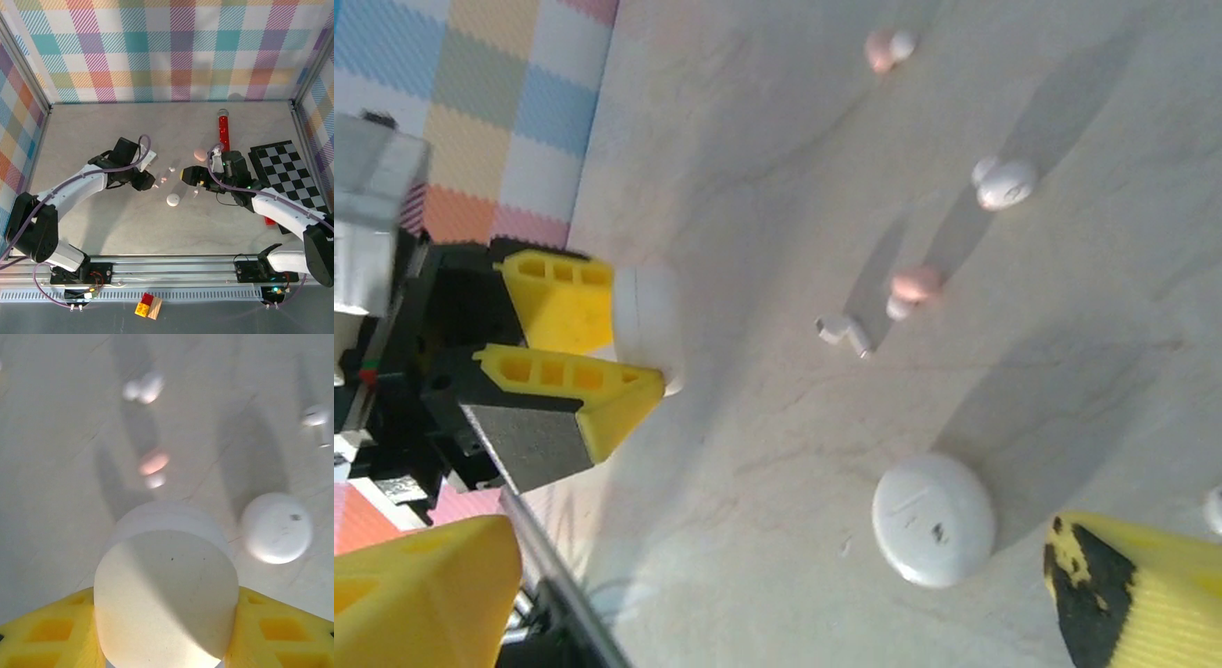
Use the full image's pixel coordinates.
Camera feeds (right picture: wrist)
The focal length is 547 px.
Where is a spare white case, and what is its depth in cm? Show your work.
Pixel: (934, 519)
Edge pixels: (879, 543), (990, 496)
Size in pixels = √((990 − 879)² + (543 − 496)²) = 121 px
Real size ≈ 4.8 cm
Depth = focal length × real size / size in pixels = 547 × 4.8 / 121 = 21.7 cm
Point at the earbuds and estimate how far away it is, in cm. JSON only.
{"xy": [914, 286], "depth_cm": 23.5}
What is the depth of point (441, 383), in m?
0.176
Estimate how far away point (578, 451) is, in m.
0.194
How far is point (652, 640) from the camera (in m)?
0.371
